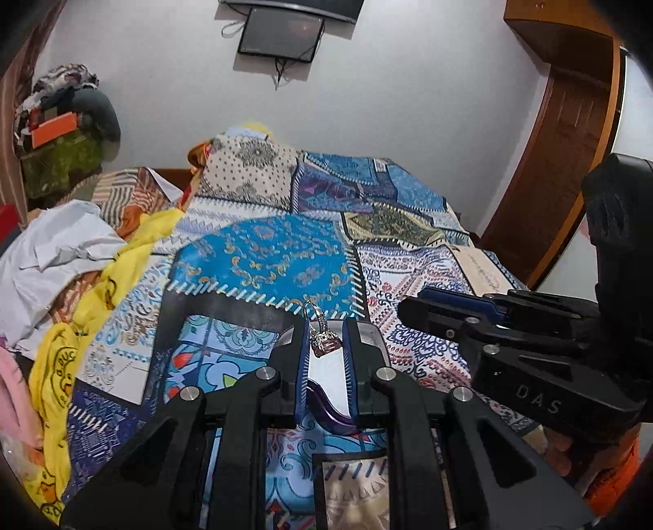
### What's the 3D distance the pink stone located at (322,338) to pixel (332,160), in inches? Format: JSON
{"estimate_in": 31.5}

### What's the 3D distance pixel (325,270) to pixel (120,322), in inches? Format: JSON
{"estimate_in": 9.8}

### What's the 3D distance pixel (275,369) to pixel (412,281), in inches? Format: JSON
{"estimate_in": 11.1}

